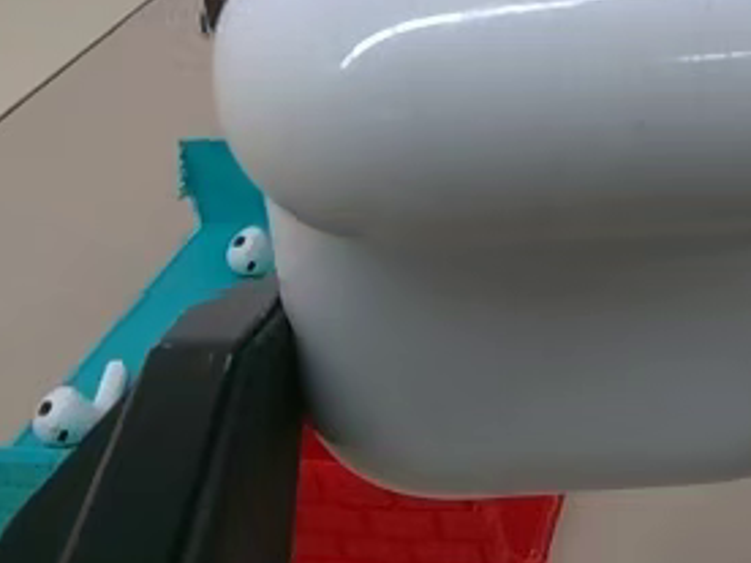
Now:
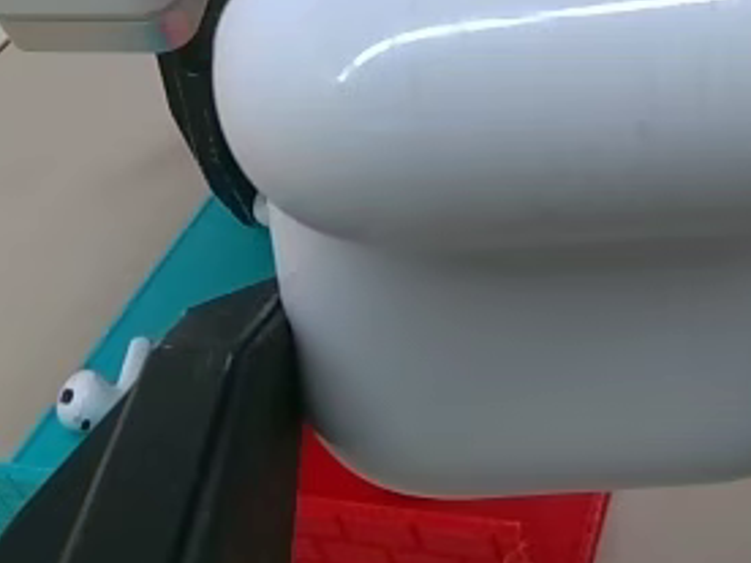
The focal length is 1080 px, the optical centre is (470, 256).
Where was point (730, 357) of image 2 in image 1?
moved
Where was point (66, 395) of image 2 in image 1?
[44, 407]
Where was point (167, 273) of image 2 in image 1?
[144, 307]
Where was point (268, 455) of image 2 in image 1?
on the gripper
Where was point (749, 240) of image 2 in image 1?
on the gripper
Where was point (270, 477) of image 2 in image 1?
on the gripper
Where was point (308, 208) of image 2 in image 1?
on the gripper
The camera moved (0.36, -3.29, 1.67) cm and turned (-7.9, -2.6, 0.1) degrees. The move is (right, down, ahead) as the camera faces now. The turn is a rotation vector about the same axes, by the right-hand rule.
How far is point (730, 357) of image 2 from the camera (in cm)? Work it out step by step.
Match in image 1: it moved, so can't triangulate
Depth ≈ 8.6 cm
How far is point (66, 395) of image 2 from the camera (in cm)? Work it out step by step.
Match in image 1: (44, 407)
Lens distortion: small
Corrected for the turn = (44, 407) rotated by (7.9, 2.6, -0.1) degrees = (104, 257)
Disparity in y = 257 - 395 = -138 px
Pixels from centre = 257 - 256 = 1 px
Depth = (focal length · move down - pixels from centre · move ahead) / disparity = (1080 · (-3.29) - 1 · 1.67) / (-138) = (-3553.2 - 1.67) / (-138) = -3554.87 / (-138) = 25.8 cm
